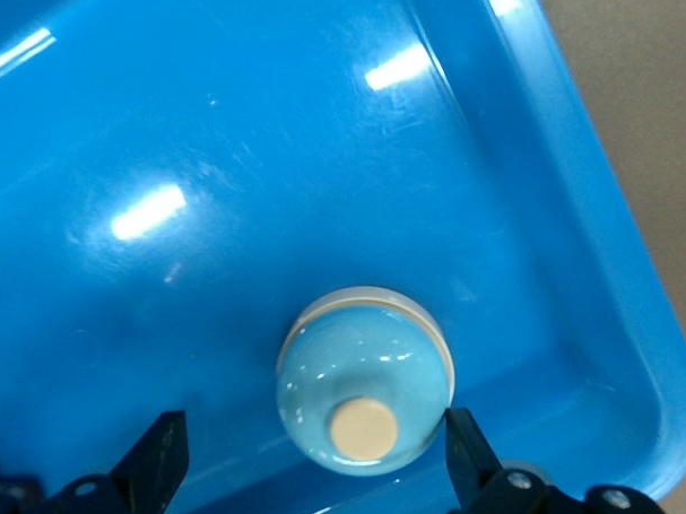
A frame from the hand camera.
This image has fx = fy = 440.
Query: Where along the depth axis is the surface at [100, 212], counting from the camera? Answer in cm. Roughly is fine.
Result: 16
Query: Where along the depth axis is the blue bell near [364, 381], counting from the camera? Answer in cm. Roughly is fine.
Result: 13
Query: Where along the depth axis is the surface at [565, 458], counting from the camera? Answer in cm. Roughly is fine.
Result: 15
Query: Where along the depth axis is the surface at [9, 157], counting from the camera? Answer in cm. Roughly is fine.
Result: 16
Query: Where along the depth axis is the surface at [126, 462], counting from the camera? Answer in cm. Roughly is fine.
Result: 12
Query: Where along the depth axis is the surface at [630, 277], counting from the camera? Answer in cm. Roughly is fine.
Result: 13
